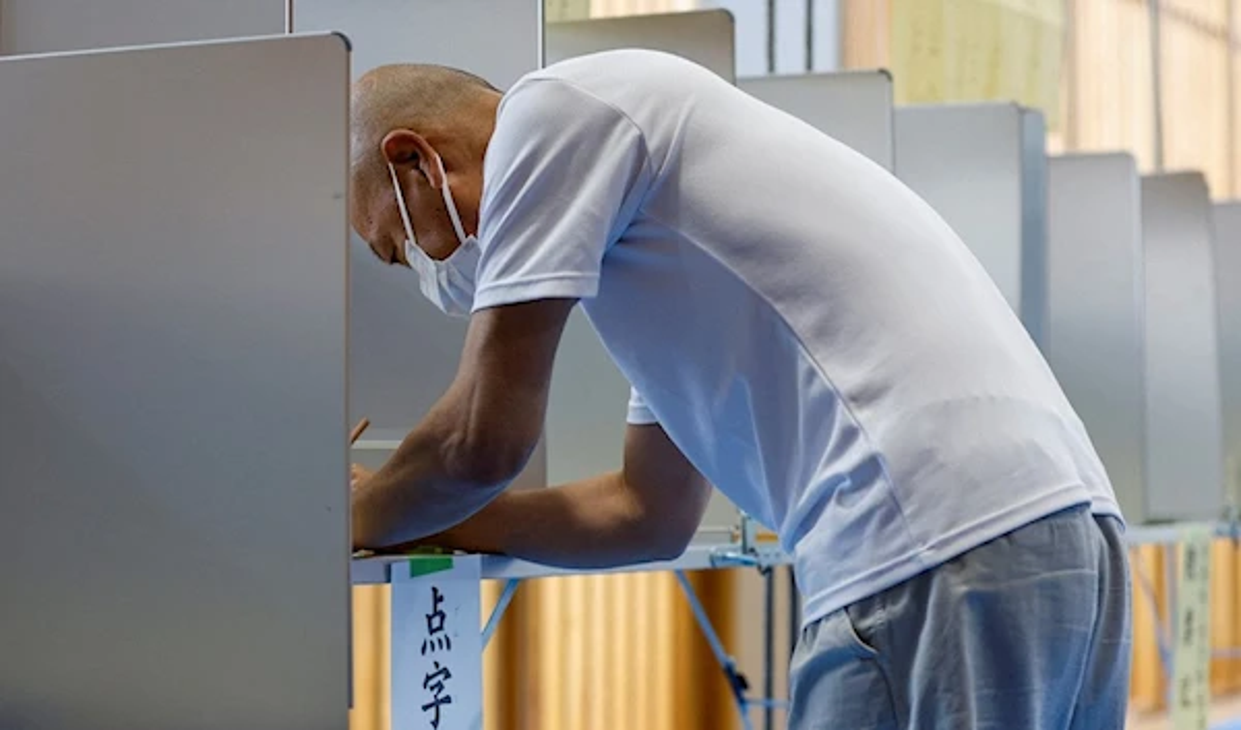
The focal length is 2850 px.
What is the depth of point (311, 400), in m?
2.57
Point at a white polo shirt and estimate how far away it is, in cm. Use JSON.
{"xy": [778, 317], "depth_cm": 260.7}
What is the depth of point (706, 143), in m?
2.66
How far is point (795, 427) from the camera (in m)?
2.63
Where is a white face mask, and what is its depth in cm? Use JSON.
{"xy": [449, 269], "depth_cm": 291.0}
